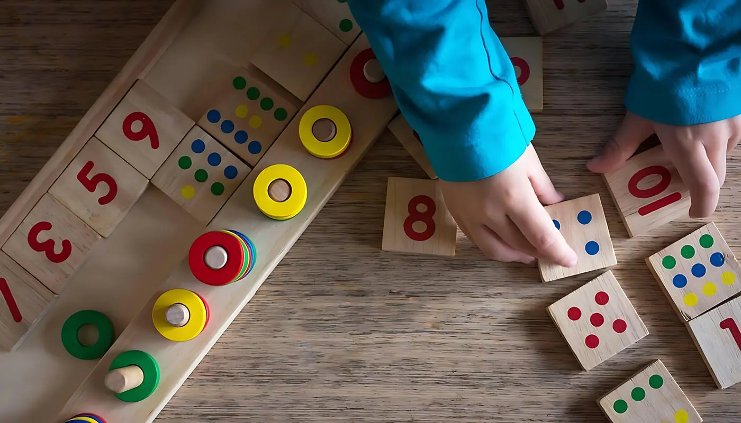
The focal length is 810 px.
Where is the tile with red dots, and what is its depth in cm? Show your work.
Position in the image: (597, 321)
Edge pixels: (552, 304), (641, 338)
Size in the image = sqrt((641 - 552)**2 + (338 - 304)**2) = 95 px
Real size ~ 5.3 cm
Distance = focal length * real size / size in the image = 810 * 5.3 / 95 = 45.2 cm
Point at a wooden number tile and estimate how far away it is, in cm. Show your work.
Position in the image: (249, 115)
Edge pixels: (212, 135), (290, 93)
Size in the image = sqrt((290 - 212)**2 + (135 - 93)**2) = 89 px
Real size ~ 5.1 cm
Distance = focal length * real size / size in the image = 810 * 5.1 / 89 = 46.4 cm
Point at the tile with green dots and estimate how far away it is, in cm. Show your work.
Position in the image: (200, 175)
Edge pixels: (176, 202), (224, 147)
Size in the image = sqrt((224 - 176)**2 + (202 - 147)**2) = 73 px
Real size ~ 4.2 cm
Distance = focal length * real size / size in the image = 810 * 4.2 / 73 = 46.6 cm
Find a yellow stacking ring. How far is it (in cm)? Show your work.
Position in the image: (290, 201)
Edge pixels: (271, 165), (288, 219)
Size in the image = sqrt((288 - 271)**2 + (219 - 165)**2) = 57 px
Real size ~ 3.1 cm
Distance = focal length * real size / size in the image = 810 * 3.1 / 57 = 44.1 cm
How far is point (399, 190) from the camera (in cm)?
46.3
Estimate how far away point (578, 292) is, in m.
0.451
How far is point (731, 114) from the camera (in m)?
0.432
